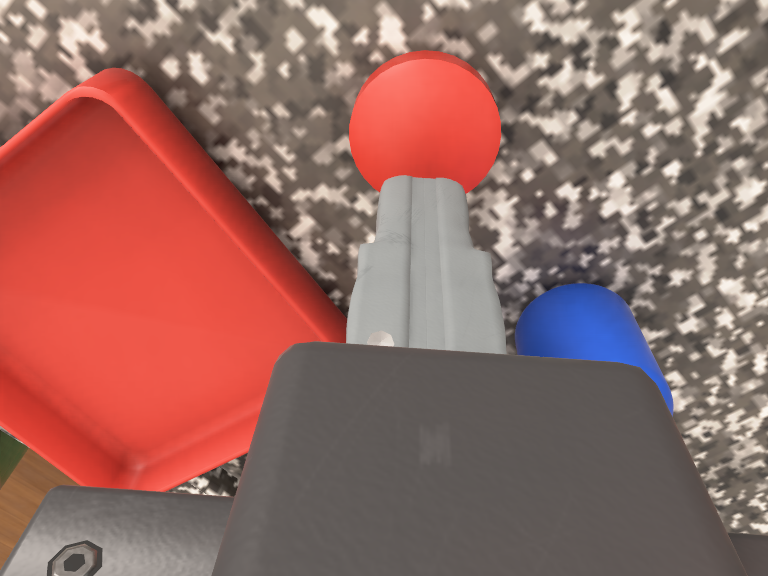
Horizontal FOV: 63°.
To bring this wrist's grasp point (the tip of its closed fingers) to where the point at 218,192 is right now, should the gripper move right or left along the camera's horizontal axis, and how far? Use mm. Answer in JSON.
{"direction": "left", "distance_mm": 60}

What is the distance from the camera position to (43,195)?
205 mm

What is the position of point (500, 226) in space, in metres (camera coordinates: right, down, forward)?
(0.039, -0.020, 0.207)

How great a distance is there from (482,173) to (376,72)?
0.042 m

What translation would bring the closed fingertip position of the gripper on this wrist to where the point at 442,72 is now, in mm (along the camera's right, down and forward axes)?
(6, -37, 2)

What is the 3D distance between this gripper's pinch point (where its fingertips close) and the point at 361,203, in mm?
42

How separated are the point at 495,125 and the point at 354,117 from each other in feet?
0.132

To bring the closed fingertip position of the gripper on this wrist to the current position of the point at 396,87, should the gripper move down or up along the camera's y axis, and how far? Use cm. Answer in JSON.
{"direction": "up", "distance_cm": 3.3}

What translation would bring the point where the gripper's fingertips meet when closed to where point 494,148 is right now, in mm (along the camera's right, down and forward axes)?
(22, -19, 14)

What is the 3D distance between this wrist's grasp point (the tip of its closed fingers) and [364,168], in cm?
2.8

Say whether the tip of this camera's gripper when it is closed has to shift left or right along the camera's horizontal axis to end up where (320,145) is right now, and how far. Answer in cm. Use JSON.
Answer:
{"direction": "left", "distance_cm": 3.0}

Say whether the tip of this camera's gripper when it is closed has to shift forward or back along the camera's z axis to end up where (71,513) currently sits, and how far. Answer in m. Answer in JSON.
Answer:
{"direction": "back", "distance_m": 0.106}

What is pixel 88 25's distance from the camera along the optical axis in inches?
7.00

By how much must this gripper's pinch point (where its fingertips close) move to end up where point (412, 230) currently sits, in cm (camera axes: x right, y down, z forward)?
(-0.4, 0.9, -3.0)

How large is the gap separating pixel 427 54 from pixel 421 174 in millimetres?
33

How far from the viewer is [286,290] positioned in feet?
0.642

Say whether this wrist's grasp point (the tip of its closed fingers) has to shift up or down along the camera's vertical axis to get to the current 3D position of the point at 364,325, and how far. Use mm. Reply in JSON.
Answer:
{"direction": "down", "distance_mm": 28}

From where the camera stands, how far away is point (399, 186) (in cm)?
15.5

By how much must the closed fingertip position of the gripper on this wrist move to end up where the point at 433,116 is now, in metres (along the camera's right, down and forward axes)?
(0.004, -0.026, 0.006)

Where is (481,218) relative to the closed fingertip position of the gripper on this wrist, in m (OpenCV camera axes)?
(0.022, -0.001, 0.039)
